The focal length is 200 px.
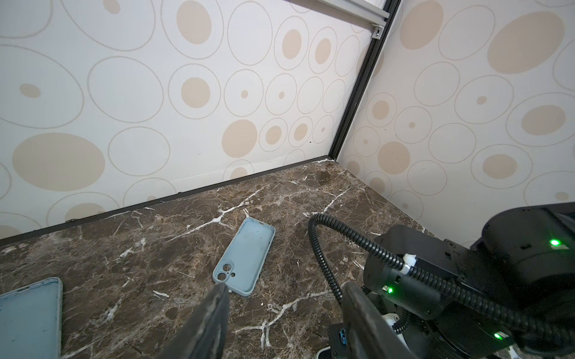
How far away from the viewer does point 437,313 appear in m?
0.18

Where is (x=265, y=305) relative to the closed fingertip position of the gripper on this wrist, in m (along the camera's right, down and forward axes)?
(-0.030, 0.144, 0.237)

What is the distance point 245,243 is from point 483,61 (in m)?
0.67

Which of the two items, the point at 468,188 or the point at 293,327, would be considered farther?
the point at 468,188

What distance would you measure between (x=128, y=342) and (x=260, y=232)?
250mm

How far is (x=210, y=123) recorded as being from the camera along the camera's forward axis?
0.47m

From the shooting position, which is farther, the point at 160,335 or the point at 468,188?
the point at 468,188

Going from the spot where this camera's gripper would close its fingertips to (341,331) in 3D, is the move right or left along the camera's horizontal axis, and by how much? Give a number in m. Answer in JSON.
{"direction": "right", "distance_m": 0.068}

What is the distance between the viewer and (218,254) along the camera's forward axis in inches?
15.05

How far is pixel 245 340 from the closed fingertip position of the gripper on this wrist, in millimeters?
263

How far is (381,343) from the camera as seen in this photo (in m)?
0.06

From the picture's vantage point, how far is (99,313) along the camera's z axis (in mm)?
277

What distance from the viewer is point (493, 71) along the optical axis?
46.4 centimetres

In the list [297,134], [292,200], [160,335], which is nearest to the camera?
[160,335]

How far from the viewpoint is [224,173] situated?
569 millimetres

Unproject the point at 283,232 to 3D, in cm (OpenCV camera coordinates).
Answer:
(-0.3, 11.2, 45.7)

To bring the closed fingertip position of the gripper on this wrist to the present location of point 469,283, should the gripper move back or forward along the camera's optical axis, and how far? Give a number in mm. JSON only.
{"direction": "forward", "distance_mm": 67}

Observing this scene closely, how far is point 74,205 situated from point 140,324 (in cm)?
26.6

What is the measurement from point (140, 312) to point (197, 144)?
31.7 cm

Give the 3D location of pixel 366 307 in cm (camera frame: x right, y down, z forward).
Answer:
(3.1, 4.5, 7.6)

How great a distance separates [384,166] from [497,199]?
0.29 metres

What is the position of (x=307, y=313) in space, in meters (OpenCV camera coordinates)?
(0.038, 0.210, 0.335)

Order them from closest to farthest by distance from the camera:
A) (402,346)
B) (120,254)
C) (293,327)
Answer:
1. (402,346)
2. (293,327)
3. (120,254)

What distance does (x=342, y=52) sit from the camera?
59.0cm

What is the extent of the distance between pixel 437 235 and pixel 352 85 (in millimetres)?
532

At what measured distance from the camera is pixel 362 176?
78.5 cm

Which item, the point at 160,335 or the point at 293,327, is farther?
the point at 293,327
